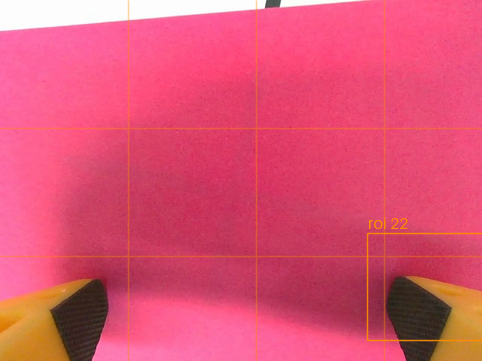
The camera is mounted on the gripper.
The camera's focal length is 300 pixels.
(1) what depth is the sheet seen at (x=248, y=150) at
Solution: 0.086m
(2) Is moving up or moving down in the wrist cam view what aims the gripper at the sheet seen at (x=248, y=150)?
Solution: up
